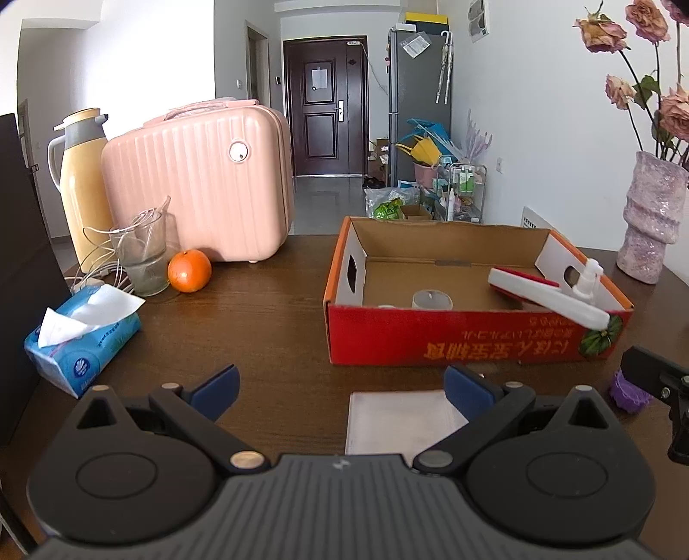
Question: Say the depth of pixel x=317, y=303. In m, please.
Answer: 0.39 meters

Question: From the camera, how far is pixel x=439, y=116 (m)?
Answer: 2.54 meters

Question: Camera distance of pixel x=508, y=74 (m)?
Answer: 1.29 meters

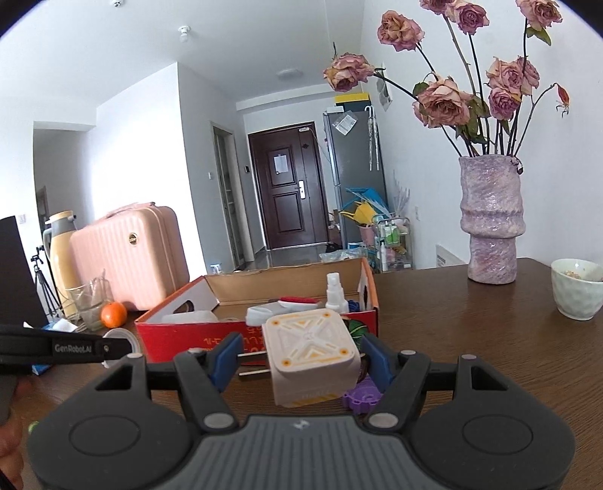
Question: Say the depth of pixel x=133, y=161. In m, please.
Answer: 2.60 meters

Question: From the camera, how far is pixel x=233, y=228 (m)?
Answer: 3.86 meters

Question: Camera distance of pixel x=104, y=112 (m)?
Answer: 2.45 meters

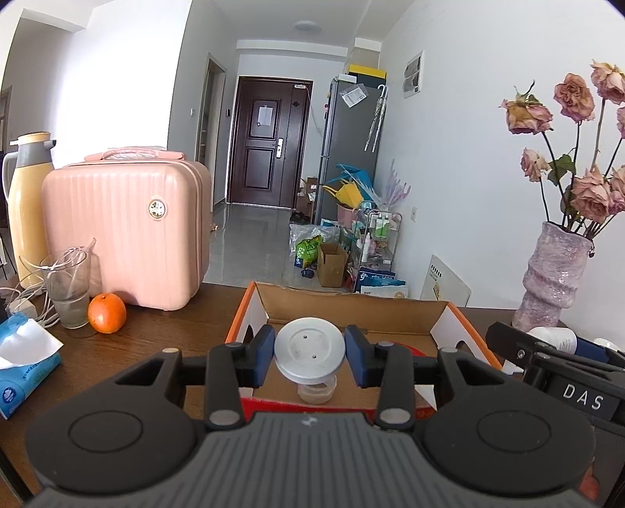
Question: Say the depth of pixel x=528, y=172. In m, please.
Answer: 0.44 meters

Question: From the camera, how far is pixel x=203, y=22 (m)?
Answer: 2.13 meters

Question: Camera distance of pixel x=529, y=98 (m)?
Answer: 0.26 meters

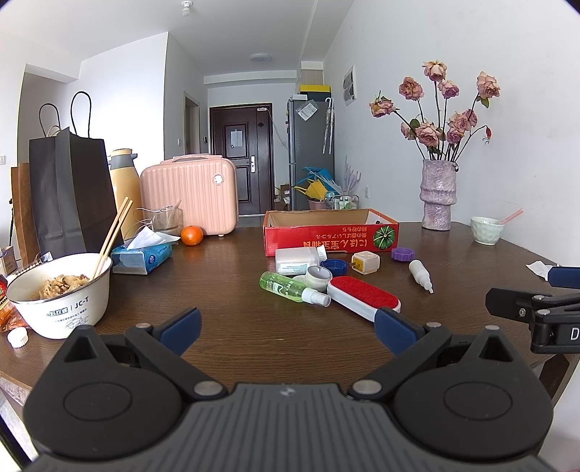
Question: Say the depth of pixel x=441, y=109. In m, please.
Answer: 1.00 meters

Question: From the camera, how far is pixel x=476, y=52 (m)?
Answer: 0.67 meters

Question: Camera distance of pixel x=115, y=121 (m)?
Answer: 2.51 meters

